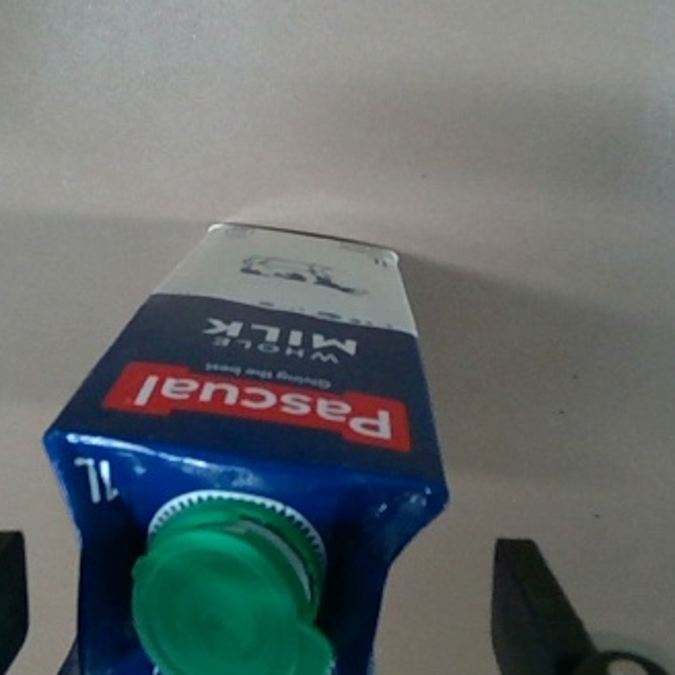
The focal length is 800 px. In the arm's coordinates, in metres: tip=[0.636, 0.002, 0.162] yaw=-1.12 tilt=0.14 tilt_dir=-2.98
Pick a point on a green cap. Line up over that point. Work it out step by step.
Green cap: at (241, 620)
Going straight down, the gripper lands at: (261, 582)
Error right in the image ≈ 0.001 m
Error up in the image ≈ 0.017 m, ignoring height (the point only appears below the landing spot because of the viewpoint)
Image right, in the arm's axes = (cos(yaw), sin(yaw)) = (cos(-1.12), sin(-1.12)) = (0.436, -0.900)
Image up, in the arm's axes = (-sin(yaw), cos(yaw)) = (0.900, 0.436)
Move = error right × image right + error up × image up = 0.001 × (0.436, -0.900) + 0.017 × (0.900, 0.436) = (0.016, 0.007) m
Goal = tip + move = (0.636, 0.002) + (0.016, 0.007) = (0.652, 0.009) m
Length of the move = √(0.016² + 0.007²) = 0.017 m
Lined up before the move (within 0.02 m)? 0.017 < 0.02, so yes
